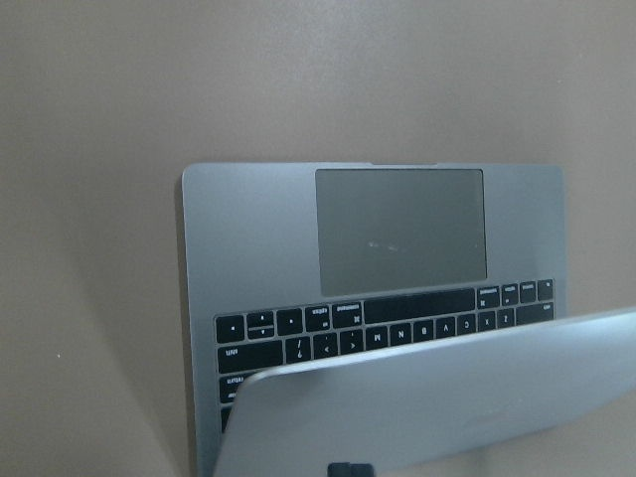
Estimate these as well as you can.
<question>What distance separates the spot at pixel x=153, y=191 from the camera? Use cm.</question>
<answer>roughly 27.7 centimeters</answer>
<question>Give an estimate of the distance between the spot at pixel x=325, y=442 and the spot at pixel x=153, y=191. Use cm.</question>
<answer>roughly 17.7 centimeters</answer>
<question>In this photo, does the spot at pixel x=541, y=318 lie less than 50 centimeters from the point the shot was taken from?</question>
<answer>yes</answer>
